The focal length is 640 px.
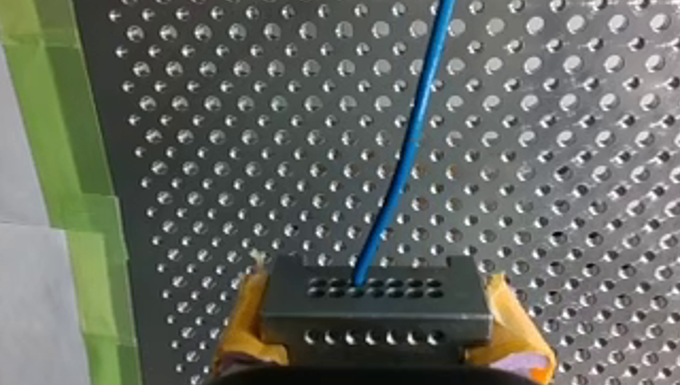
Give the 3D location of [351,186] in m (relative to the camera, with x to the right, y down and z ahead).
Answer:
(0.007, -0.004, 0.381)

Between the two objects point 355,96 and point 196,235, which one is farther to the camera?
point 196,235

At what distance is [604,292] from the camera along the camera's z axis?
0.376 meters

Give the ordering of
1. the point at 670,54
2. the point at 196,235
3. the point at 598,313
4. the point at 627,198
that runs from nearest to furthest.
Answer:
1. the point at 670,54
2. the point at 627,198
3. the point at 598,313
4. the point at 196,235

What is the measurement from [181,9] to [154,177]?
0.345 feet

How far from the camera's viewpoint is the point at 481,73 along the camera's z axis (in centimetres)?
34.2

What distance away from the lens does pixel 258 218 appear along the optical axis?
15.80 inches

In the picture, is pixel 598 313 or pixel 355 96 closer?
pixel 355 96

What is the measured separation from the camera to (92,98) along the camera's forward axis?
39.2cm

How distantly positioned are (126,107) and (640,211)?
305mm

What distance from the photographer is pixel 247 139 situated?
1.265ft

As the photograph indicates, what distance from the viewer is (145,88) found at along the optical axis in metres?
0.383

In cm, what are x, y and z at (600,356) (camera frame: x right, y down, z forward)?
(16.3, 10.2, 39.3)

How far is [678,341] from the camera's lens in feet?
1.244

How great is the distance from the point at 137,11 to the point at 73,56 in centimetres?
5.1

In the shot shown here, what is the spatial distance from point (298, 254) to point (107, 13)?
6.85 inches

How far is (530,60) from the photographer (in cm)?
33.7
